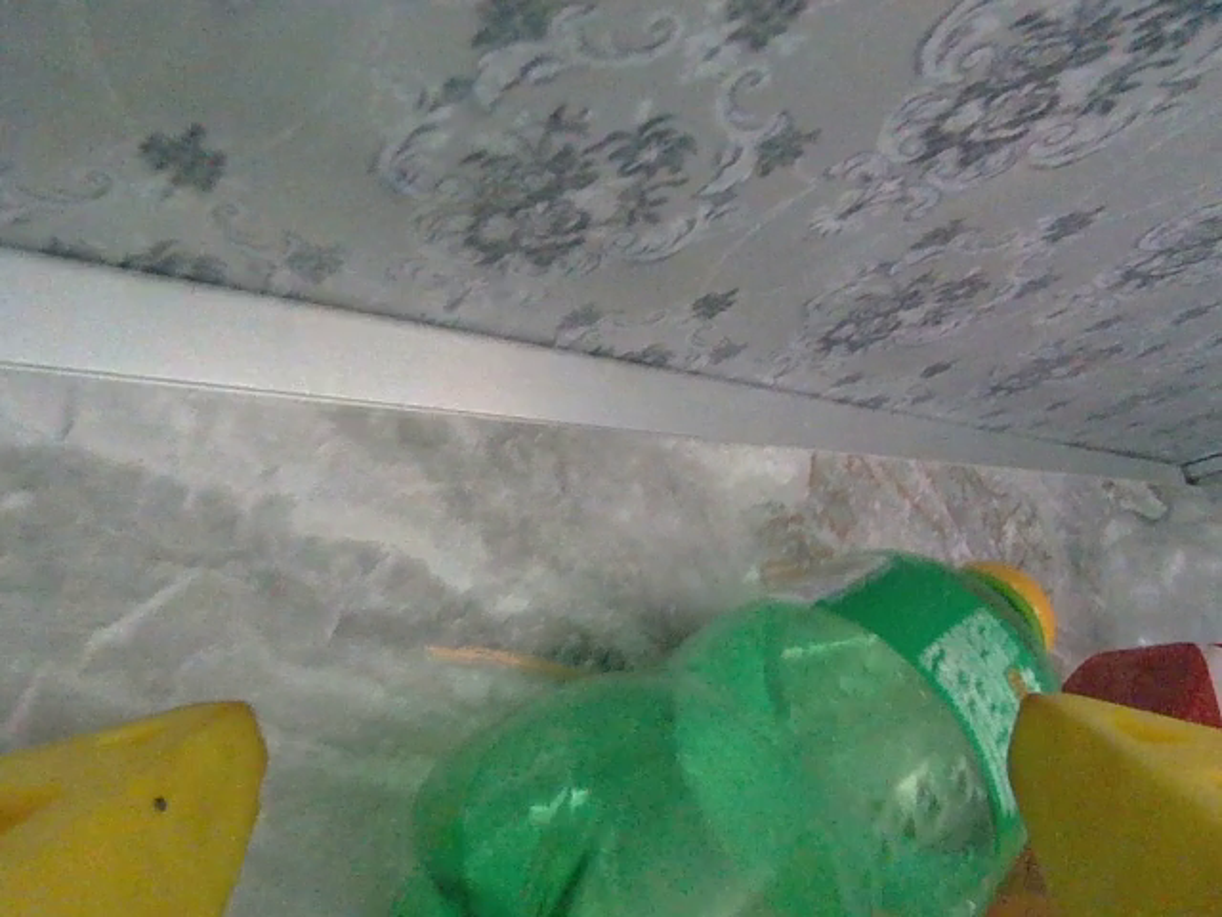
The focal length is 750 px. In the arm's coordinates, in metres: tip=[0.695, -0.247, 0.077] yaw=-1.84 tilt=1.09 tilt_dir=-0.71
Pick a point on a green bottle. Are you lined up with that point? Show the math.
Green bottle: at (808, 765)
Spot straight below the gripper: (620, 743)
Gap right in the image ≈ 0.026 m
Gap up in the image ≈ -0.002 m
Image right, in the arm's axes = (cos(yaw), sin(yaw)) = (cos(-1.84), sin(-1.84)) = (-0.266, -0.964)
Image up, in the arm's axes = (-sin(yaw), cos(yaw)) = (0.964, -0.266)
Move = gap right × image right + gap up × image up = 0.026 × (-0.266, -0.964) + (-0.002) × (0.964, -0.266) = (-0.009, -0.025) m
New position = tip + move = (0.695, -0.247) + (-0.009, -0.025) = (0.686, -0.272) m
Length of the move = √((-0.009)² + (-0.025)²) = 0.027 m
Lined up (within 0.02 m)? 0.027 ≥ 0.02, so no
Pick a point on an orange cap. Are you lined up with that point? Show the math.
Orange cap: at (1003, 574)
Spot straight below the gripper: (620, 743)
Gap right in the image ≈ 0.119 m
Gap up in the image ≈ 0.049 m
Image right, in the arm's axes = (cos(yaw), sin(yaw)) = (cos(-1.84), sin(-1.84)) = (-0.266, -0.964)
Image up, in the arm's axes = (-sin(yaw), cos(yaw)) = (0.964, -0.266)
Move = gap right × image right + gap up × image up = 0.119 × (-0.266, -0.964) + 0.049 × (0.964, -0.266) = (0.016, -0.128) m
New position = tip + move = (0.695, -0.247) + (0.016, -0.128) = (0.711, -0.375) m
Length of the move = √(0.016² + (-0.128)²) = 0.129 m
Lined up (within 0.02 m)? 0.129 ≥ 0.02, so no
